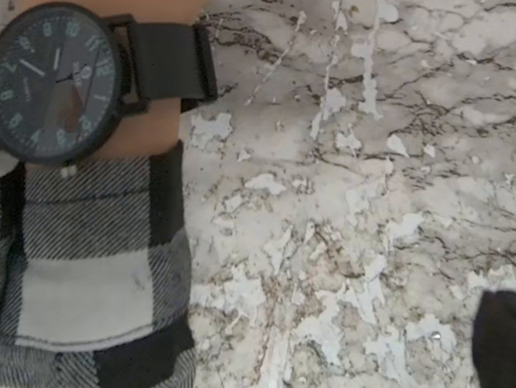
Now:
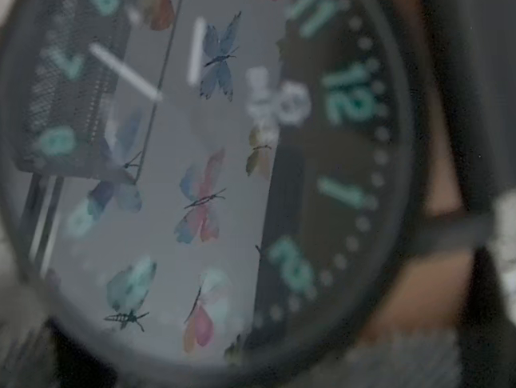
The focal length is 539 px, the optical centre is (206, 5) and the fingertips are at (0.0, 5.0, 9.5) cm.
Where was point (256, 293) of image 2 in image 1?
[74, 135]
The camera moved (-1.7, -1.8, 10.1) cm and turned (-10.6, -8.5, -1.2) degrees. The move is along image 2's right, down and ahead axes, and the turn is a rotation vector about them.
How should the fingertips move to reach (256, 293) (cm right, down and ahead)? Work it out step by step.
Match in image 1: (74, 135)
Lens distortion: small
Without the rotation = (74, 135) rotated by (10.6, 8.5, 1.2) degrees = (157, 29)
Disparity in y = 29 − 293 = -264 px
Pixels from centre = 29 − 5 = 24 px
Depth = (focal length × move down − pixels from centre × move ahead) ÷ disparity = (539 × (-1.8) − 24 × 10.1) ÷ (-264) = (-970.2 − 242.4) ÷ (-264) = -1212.6 ÷ (-264) = 4.6 cm
Right of the camera = (x − centre x) × depth ÷ focal length = (256 − 206) × 4.6 ÷ 539 = 0.4 cm
Down from the camera = (y − centre y) × depth ÷ focal length = (293 − 5) × 4.6 ÷ 539 = 2.5 cm
From the fingertips = (right, down, depth) − fingertips = (0.4, 2.5, 4.6) − (0.0, 5.0, 9.5) = (0.4, -2.5, -4.9) cm
Between the fingers? no
